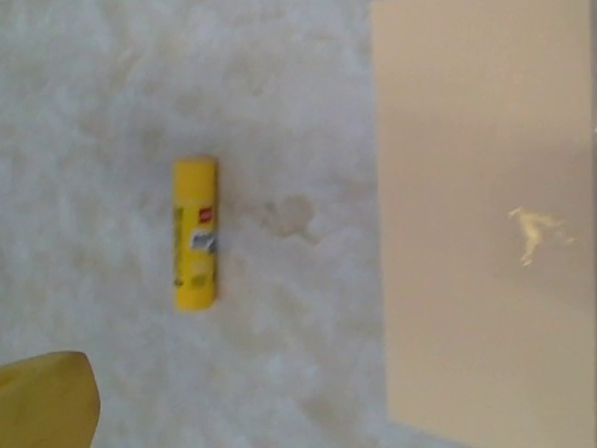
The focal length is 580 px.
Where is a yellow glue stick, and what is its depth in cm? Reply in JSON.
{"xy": [195, 173], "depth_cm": 36.0}
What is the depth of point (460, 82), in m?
0.268
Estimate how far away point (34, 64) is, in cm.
50.5
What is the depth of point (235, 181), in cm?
36.5
